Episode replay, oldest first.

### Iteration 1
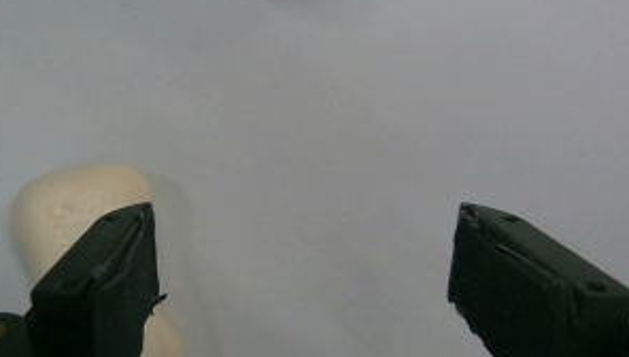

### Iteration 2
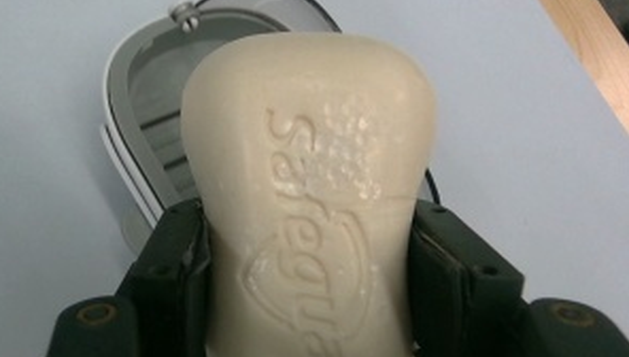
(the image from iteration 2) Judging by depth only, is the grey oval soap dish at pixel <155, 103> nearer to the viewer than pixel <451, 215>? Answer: no
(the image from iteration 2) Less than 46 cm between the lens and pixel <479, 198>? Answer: yes
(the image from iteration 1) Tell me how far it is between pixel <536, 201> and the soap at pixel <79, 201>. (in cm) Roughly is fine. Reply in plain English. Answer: Estimated: 21 cm.
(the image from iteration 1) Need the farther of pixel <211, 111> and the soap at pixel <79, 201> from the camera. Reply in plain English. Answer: Looks like pixel <211, 111>.
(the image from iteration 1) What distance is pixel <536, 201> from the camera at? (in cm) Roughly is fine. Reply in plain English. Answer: Estimated at 23 cm.
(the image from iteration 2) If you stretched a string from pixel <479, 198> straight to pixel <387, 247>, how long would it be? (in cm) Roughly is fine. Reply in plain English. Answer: It's about 16 cm.
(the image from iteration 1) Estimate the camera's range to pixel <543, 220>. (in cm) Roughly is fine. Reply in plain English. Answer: Looks like 23 cm.
